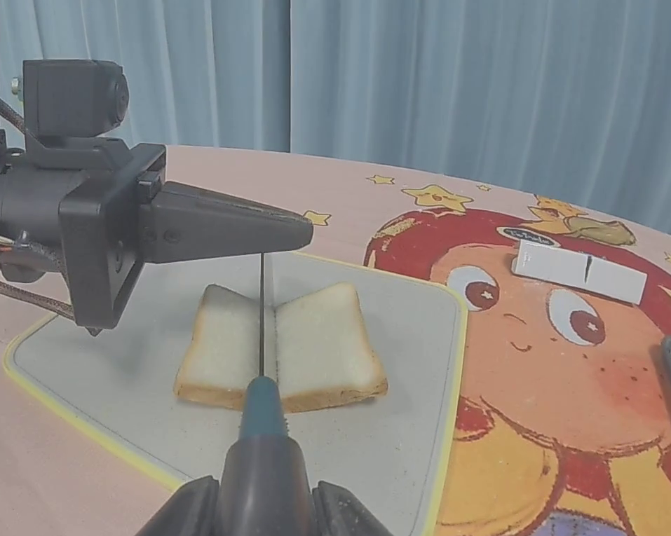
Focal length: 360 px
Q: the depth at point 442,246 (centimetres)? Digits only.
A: 32.6
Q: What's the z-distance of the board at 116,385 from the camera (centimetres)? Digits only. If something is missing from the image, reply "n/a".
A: 16.2
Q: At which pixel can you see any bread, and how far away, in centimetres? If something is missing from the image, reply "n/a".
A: 327,342, 18.9 centimeters
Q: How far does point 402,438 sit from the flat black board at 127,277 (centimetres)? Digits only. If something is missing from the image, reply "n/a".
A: n/a
